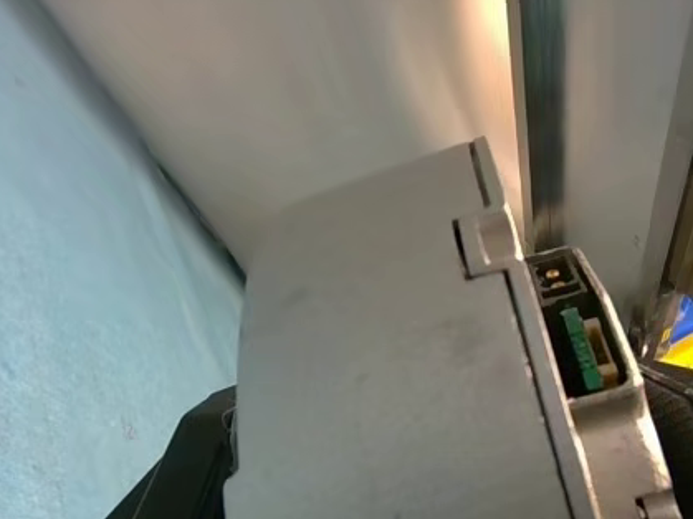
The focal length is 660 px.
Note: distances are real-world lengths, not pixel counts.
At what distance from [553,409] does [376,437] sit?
1.7cm

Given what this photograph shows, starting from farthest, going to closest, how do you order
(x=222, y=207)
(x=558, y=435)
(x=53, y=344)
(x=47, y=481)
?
(x=222, y=207) > (x=53, y=344) > (x=47, y=481) > (x=558, y=435)

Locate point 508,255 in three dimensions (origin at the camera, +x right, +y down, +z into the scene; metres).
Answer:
(0.018, 0.000, 0.070)

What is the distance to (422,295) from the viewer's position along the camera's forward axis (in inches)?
2.76

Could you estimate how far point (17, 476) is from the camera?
180 mm

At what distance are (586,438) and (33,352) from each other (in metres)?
0.213

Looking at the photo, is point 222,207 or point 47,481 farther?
point 222,207

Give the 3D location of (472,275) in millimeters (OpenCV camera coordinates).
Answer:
(13, 2, 70)

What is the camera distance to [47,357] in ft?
0.779

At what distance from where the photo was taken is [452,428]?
62 millimetres

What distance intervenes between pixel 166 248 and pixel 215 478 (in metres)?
0.460

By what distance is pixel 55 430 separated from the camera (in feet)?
0.704

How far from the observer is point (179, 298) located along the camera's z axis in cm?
47.5

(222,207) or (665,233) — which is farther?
(665,233)

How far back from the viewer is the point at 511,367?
2.47 inches

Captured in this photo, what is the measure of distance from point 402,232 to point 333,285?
10mm

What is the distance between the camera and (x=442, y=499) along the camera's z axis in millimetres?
60

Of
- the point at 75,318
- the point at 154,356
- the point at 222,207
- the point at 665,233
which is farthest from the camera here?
the point at 665,233

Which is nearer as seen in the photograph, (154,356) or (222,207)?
(154,356)

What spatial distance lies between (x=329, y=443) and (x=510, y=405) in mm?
18

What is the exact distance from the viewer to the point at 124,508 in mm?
71

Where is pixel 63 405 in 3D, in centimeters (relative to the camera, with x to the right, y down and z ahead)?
(-9.8, 5.1, 22.9)
